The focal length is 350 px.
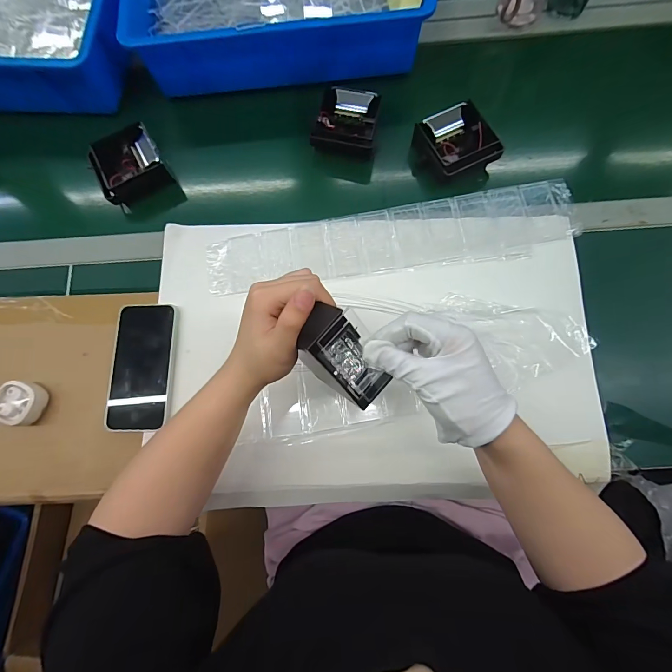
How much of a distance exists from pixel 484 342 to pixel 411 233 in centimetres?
17.3

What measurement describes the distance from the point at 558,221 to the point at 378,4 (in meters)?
0.404

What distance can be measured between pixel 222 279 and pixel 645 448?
0.560 m

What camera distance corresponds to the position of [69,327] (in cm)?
47.2

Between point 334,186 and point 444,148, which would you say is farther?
point 334,186

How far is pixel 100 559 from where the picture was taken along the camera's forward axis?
0.284 metres

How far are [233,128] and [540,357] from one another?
66.3 centimetres

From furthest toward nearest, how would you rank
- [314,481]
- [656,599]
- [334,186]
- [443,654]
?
[334,186]
[314,481]
[656,599]
[443,654]

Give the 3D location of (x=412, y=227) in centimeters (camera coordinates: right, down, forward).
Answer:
(10.4, -14.8, 48.0)

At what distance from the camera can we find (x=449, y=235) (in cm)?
47.5

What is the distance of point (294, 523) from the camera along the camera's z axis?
512 millimetres

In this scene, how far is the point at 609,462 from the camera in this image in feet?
1.344

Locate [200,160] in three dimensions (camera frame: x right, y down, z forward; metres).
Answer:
(-0.270, -0.350, 0.702)

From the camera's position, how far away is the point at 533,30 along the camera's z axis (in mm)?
601

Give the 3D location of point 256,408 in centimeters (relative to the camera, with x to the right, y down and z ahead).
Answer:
(-9.7, 8.9, 43.0)

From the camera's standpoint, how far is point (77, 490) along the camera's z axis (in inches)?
16.90

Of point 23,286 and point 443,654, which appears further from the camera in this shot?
point 23,286

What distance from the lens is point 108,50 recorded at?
0.514 meters

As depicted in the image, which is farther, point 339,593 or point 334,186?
point 334,186

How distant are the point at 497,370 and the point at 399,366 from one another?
20.9cm

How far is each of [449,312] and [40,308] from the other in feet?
1.782

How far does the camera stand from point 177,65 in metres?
0.504

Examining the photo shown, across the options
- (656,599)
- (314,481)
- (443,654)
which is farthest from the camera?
(314,481)
